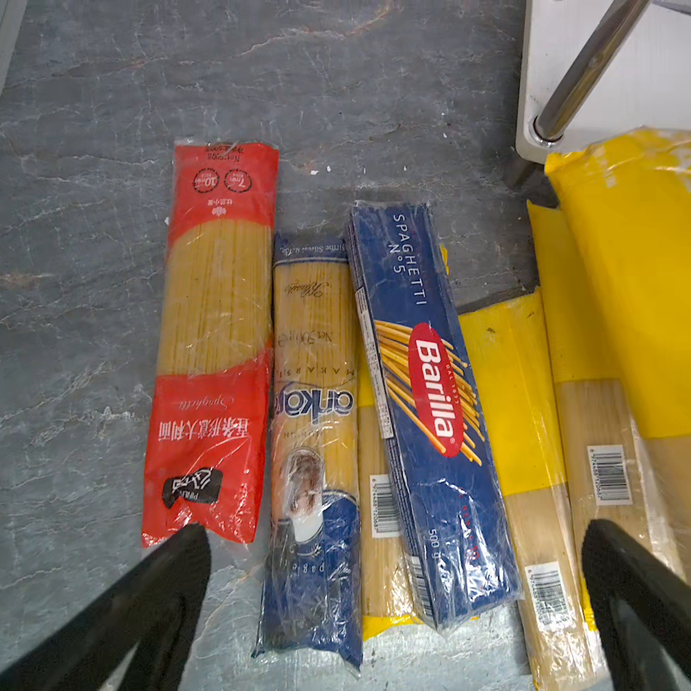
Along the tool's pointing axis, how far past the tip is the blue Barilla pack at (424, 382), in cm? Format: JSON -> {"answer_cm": 15.2}
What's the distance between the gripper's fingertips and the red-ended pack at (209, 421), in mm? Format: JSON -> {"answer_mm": 211}
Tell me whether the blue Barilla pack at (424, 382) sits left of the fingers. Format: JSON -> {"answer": false}
